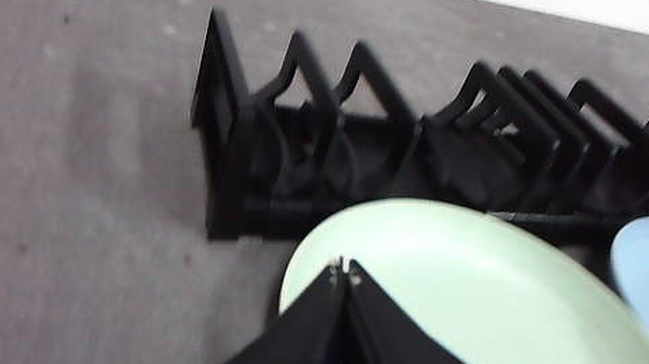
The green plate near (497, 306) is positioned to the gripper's right.
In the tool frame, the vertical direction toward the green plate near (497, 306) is down.
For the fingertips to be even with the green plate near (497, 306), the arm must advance 7.0 in.
